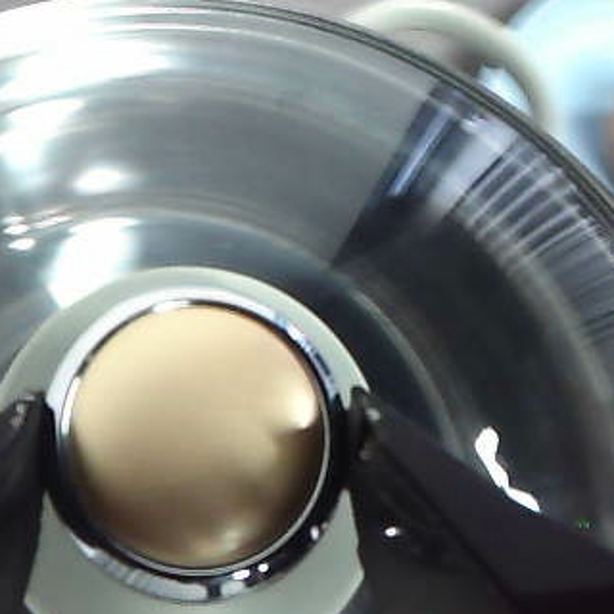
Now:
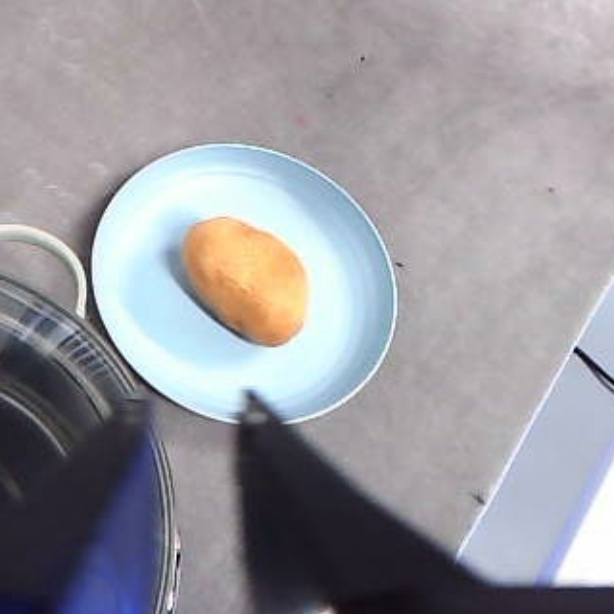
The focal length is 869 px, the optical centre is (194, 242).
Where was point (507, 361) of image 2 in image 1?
out of view
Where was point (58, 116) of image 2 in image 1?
out of view
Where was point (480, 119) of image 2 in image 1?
out of view
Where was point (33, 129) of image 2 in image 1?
out of view
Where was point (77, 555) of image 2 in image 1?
on the gripper
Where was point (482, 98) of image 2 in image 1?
out of view
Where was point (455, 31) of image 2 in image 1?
out of view
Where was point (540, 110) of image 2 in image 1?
out of view
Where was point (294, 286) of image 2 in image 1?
out of view
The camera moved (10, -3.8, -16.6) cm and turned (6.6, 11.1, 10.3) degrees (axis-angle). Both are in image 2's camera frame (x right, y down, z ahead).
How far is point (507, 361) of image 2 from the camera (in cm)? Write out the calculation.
Match in image 1: out of view, so can't triangulate
Depth ~ 58.2 cm
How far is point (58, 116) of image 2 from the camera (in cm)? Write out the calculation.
Match in image 1: out of view, so can't triangulate
Depth ~ 61.1 cm
